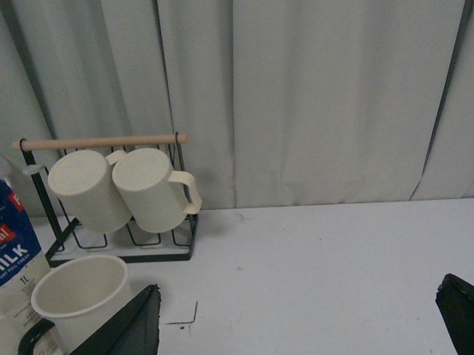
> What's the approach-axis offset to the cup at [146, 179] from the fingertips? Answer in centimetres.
Approx. 31.0 centimetres.
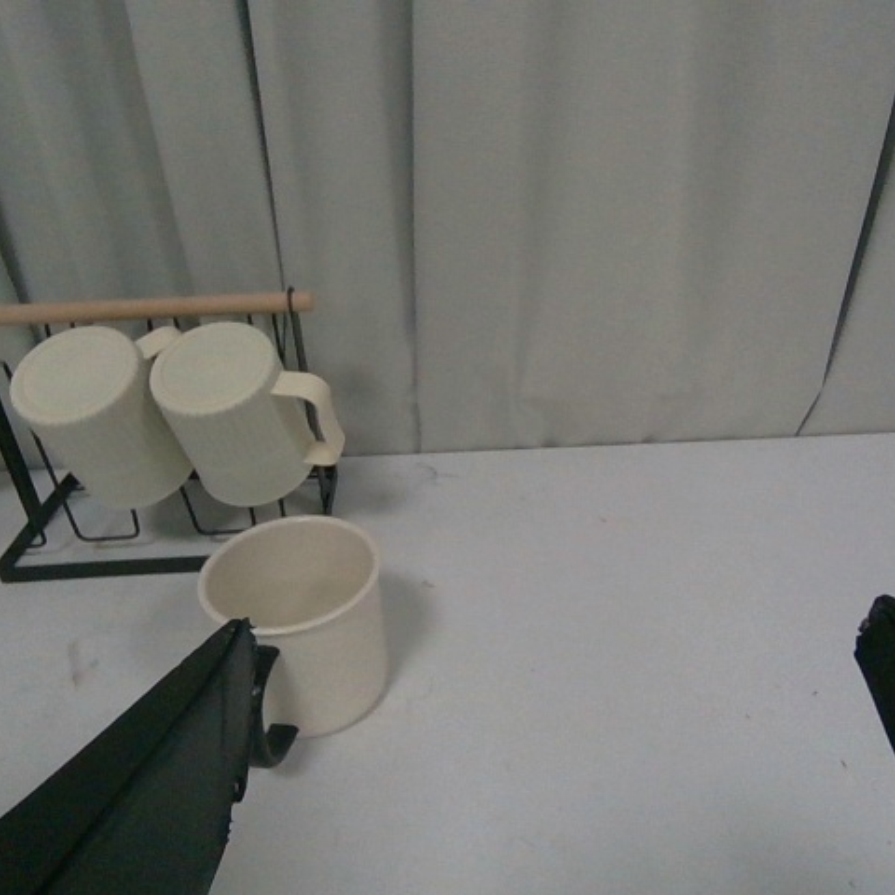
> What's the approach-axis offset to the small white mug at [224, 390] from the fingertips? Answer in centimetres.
Approx. 31.0 centimetres.
